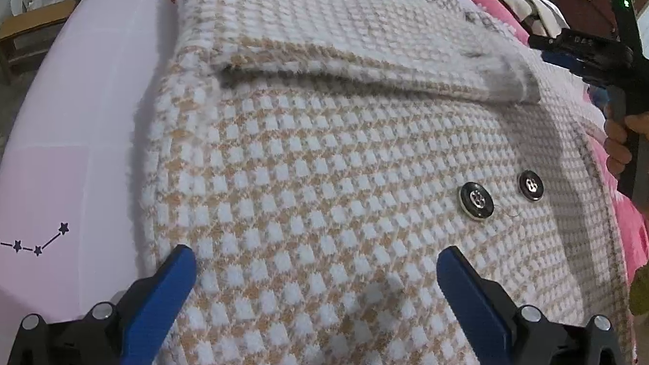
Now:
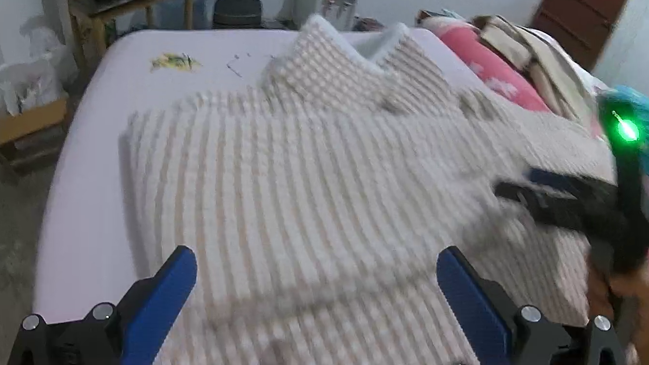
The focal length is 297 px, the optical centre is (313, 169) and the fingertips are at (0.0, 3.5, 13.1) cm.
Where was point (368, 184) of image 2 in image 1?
[387, 27]
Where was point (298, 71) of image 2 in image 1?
out of view
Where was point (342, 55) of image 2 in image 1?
out of view
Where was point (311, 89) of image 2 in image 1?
out of view
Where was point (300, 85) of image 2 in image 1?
out of view
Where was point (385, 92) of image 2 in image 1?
out of view
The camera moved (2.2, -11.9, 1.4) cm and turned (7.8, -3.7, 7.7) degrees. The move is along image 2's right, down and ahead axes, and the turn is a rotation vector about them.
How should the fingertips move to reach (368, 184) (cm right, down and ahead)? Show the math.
In image 1: (387, 27)
Lens distortion: too large to triangulate
Depth ~ 25.0 cm
Right of the camera = (x - centre x) * depth / focal length = (368 - 313) * 25.0 / 297 = 4.6 cm
Down from the camera = (y - centre y) * depth / focal length = (184 - 169) * 25.0 / 297 = 1.3 cm
From the fingertips = (right, down, depth) - fingertips = (4.6, 1.3, 25.0) - (0.0, 3.5, 13.1) = (4.6, -2.2, 11.9) cm
Between the fingers? no
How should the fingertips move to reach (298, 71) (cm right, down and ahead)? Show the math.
In image 1: out of view, so can't triangulate
Depth ~ 30.5 cm
Right of the camera ~ -1.5 cm
Down from the camera ~ -10.5 cm
From the fingertips = (right, down, depth) - fingertips = (-1.5, -10.5, 30.5) - (0.0, 3.5, 13.1) = (-1.5, -14.0, 17.4) cm
Between the fingers? no
